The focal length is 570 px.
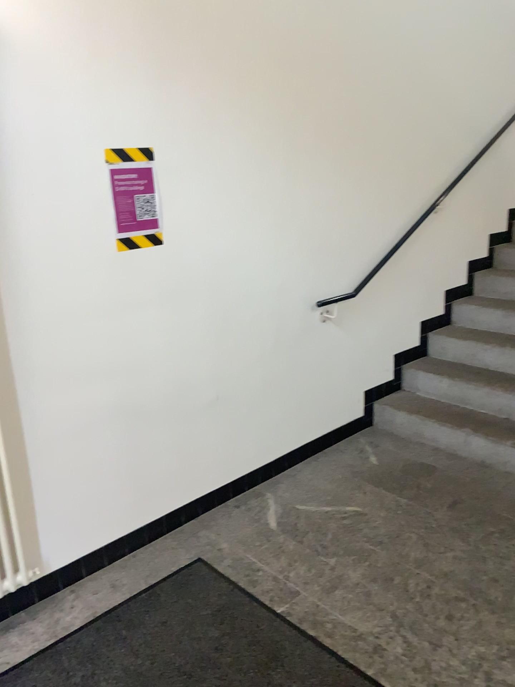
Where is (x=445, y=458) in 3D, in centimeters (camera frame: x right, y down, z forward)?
(102, 66, 309)

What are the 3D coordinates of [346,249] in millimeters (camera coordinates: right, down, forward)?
(492, -473, 3133)

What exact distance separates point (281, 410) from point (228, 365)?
486mm

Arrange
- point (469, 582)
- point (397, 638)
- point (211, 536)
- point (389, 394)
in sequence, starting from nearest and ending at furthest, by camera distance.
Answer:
point (397, 638)
point (469, 582)
point (211, 536)
point (389, 394)

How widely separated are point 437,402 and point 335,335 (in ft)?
2.57

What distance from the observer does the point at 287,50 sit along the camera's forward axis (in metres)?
2.60

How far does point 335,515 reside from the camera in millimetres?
2637

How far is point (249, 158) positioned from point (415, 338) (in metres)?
1.86

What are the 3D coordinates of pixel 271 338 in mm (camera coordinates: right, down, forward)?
(72, 11, 2834)

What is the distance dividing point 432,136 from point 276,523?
248 cm

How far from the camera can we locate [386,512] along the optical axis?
2.64m

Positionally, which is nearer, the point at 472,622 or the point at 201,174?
the point at 472,622

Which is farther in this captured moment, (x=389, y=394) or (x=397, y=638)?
(x=389, y=394)

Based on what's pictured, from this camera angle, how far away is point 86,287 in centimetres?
211

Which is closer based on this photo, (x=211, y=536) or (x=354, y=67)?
(x=211, y=536)

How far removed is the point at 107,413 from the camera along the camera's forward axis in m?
2.27

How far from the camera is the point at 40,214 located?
195 cm

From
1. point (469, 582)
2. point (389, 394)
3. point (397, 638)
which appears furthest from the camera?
point (389, 394)

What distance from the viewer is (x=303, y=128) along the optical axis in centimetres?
275

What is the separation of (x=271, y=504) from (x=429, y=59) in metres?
2.68

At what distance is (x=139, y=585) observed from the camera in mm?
2211

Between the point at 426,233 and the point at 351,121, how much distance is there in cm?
103

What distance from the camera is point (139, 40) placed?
2.09 metres
